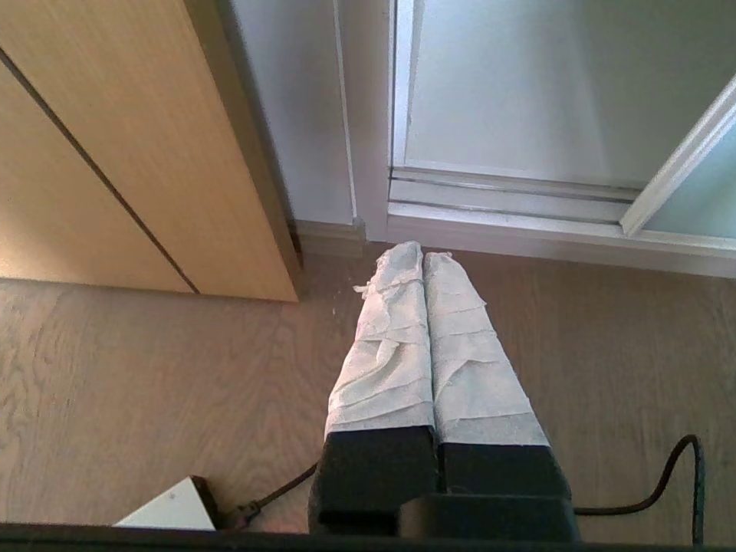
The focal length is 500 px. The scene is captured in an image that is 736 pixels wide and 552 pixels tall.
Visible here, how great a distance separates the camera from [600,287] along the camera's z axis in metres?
0.774

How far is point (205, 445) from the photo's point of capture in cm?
67.1

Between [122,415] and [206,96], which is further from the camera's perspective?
[122,415]

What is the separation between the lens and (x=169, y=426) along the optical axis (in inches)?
26.85

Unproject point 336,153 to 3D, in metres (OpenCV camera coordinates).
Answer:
(-0.038, -0.150, 0.613)

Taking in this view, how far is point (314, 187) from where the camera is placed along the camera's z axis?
0.675 metres

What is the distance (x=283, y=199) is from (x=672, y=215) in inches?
21.57

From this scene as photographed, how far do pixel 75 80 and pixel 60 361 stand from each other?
489 millimetres

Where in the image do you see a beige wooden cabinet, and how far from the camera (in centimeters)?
[70, 138], 44.5 centimeters

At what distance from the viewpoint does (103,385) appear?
2.316ft

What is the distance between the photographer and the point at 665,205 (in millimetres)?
678

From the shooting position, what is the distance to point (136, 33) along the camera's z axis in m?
0.338

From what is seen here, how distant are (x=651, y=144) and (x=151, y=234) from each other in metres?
0.687

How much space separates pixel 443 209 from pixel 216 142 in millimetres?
416

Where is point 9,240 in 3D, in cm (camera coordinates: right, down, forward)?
(-45.6, -4.5, 63.5)

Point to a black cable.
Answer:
(666,477)

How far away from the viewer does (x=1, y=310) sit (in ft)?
2.462

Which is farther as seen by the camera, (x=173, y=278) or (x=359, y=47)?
(x=173, y=278)
